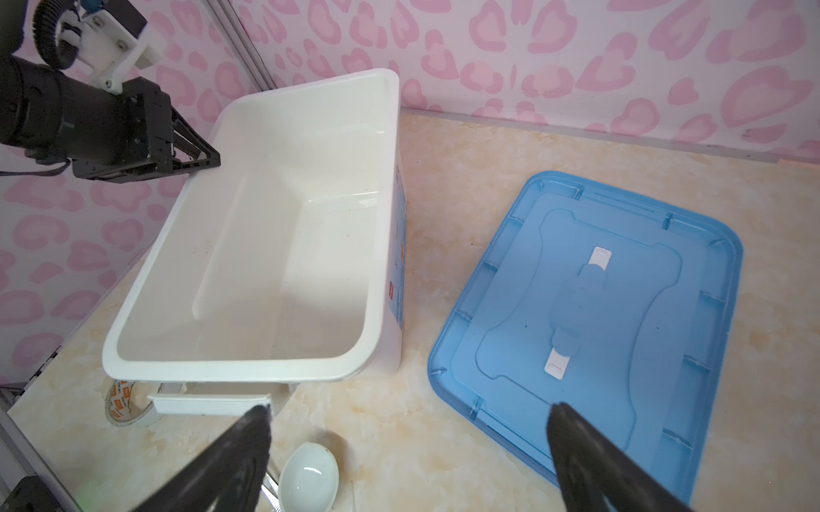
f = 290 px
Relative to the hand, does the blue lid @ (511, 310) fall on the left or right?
right
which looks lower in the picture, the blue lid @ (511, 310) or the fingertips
the fingertips
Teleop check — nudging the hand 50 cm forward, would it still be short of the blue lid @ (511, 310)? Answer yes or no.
no
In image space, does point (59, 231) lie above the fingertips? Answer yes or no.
yes
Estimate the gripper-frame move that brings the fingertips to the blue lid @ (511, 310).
right 12.7 cm, down 12.2 cm, forward 21.8 cm
